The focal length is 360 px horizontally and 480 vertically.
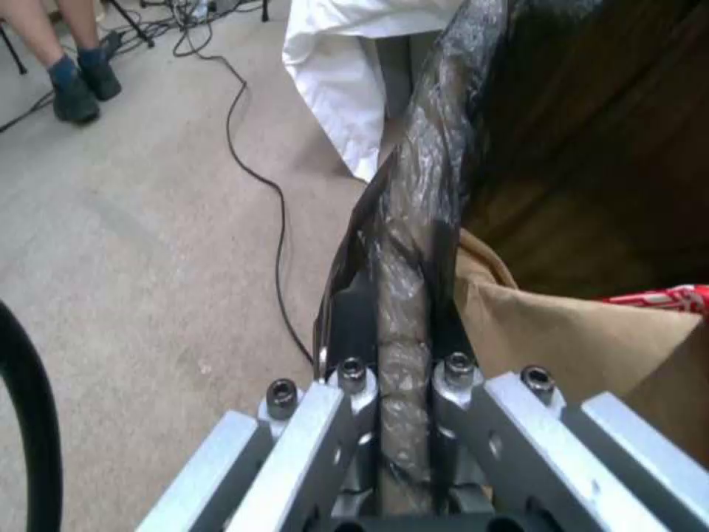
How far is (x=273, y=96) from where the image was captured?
1.175 m

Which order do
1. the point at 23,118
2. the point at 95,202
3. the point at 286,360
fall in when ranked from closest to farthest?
1. the point at 286,360
2. the point at 95,202
3. the point at 23,118

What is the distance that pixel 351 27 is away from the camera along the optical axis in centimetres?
73.8

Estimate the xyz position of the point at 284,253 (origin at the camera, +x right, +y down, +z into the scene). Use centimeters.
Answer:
(-15.1, -2.4, 78.7)

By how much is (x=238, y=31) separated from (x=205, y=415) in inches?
52.65

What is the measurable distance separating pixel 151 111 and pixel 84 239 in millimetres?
486

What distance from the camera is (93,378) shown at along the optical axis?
68.7 cm

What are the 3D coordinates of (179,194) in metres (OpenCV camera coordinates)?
(-0.468, -0.147, 0.966)

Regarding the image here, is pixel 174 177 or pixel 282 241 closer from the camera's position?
pixel 282 241

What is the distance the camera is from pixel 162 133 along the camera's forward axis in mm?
1162

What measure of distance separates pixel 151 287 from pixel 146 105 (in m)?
0.749

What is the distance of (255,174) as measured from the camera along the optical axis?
962mm

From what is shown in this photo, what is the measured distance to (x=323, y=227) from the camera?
81.0 cm

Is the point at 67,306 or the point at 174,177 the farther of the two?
the point at 174,177

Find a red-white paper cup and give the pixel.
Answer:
(665, 298)

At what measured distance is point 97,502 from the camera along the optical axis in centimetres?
55.9

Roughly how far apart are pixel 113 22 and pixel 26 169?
94.9 centimetres

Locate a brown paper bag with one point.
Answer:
(584, 347)

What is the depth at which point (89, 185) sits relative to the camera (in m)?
1.064
